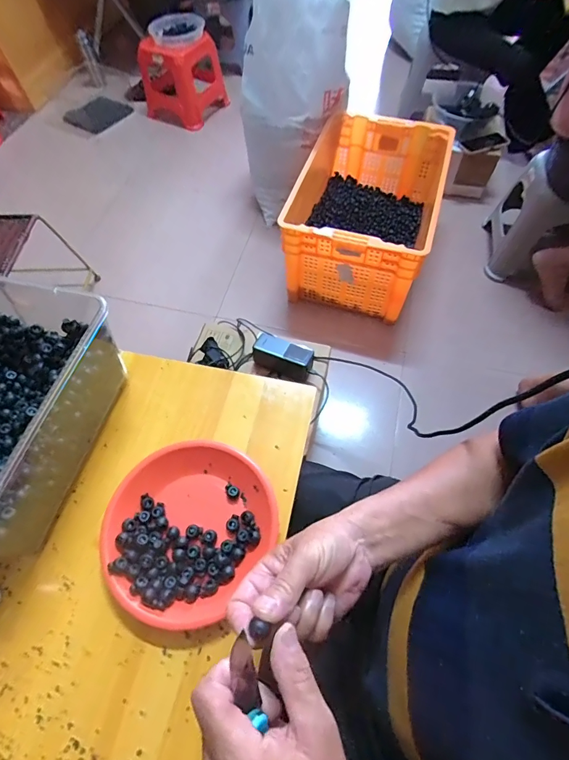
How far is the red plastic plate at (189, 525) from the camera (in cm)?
44.8
